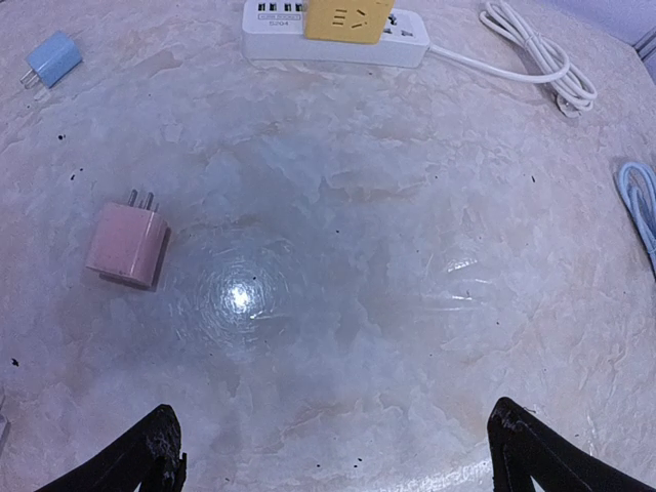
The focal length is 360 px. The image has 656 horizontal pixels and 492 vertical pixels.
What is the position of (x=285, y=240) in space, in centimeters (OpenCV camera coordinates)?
(-2.8, -0.4, 23.3)

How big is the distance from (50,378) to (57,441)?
1.71 inches

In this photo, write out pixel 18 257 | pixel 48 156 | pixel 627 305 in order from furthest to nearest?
pixel 627 305
pixel 48 156
pixel 18 257

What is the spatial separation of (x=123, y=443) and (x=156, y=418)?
0.014 m

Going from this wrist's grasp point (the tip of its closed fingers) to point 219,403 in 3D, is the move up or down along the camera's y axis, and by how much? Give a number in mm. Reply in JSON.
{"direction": "down", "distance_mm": 44}

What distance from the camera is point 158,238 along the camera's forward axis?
20.4cm

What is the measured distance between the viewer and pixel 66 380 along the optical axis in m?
0.182

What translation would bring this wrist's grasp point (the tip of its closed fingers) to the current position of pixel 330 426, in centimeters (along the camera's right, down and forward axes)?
(0.0, 6.0, 11.1)

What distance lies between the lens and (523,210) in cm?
27.3

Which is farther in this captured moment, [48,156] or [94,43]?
[94,43]

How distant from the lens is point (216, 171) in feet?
0.780

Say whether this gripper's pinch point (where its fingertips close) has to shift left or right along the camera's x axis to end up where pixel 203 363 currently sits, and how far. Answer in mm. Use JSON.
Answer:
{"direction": "left", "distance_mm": 77}

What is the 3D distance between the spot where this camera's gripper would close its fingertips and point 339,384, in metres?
0.124

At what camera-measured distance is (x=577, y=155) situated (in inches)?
12.14

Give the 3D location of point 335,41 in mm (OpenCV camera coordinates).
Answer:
(5, -164, 258)

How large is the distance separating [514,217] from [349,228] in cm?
14.1

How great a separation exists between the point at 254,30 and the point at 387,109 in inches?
4.89

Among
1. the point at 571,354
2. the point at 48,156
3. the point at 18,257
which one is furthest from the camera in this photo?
the point at 571,354

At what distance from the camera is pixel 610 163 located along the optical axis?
0.319 metres

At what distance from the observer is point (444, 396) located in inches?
8.71

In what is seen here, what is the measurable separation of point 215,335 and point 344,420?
95mm

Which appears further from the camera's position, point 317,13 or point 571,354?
point 571,354

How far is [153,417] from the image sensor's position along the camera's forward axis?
82 millimetres

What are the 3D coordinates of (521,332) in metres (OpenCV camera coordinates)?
(0.145, 0.065, 0.243)

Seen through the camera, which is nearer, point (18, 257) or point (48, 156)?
point (18, 257)

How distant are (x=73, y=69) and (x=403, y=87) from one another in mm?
299

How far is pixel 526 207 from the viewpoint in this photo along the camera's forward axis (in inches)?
10.82
